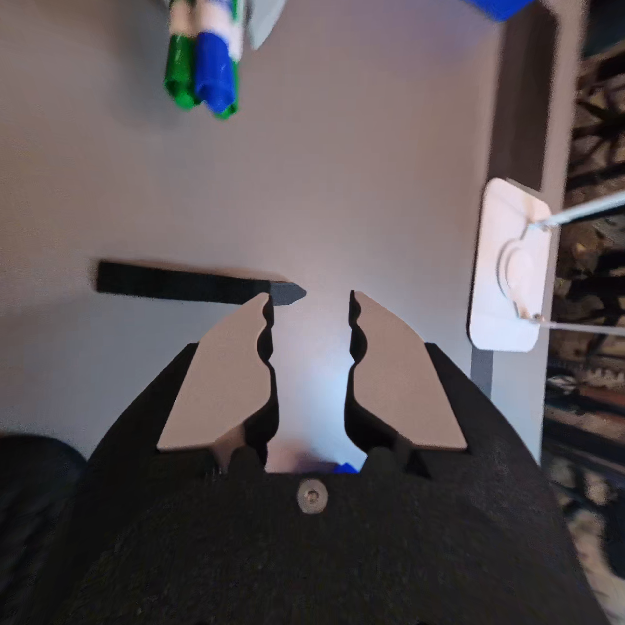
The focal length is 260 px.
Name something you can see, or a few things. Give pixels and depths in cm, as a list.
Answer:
- black strap (182, 282): 19.5 cm
- pale table (338, 135): 24.4 cm

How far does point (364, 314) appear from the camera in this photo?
107 mm

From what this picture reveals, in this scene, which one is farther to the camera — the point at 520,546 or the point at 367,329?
the point at 367,329

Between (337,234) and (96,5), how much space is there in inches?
8.53

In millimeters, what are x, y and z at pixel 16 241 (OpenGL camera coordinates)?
(-177, 42, -157)

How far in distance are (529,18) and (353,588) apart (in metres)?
0.612

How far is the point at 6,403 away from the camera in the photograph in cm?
15.9

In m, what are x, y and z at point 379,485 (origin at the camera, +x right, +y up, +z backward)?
(0.013, -0.034, -0.051)

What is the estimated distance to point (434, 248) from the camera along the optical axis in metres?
0.307

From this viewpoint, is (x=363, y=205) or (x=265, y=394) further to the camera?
(x=363, y=205)

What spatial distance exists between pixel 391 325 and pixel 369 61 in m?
0.290

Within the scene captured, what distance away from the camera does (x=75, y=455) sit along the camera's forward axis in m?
0.170

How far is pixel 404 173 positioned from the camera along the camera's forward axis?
28.1 centimetres

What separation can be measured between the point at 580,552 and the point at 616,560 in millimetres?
1027

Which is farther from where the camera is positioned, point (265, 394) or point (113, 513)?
point (265, 394)

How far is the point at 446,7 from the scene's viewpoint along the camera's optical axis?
0.289 m

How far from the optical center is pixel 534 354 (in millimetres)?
414

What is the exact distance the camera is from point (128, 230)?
18.1 cm
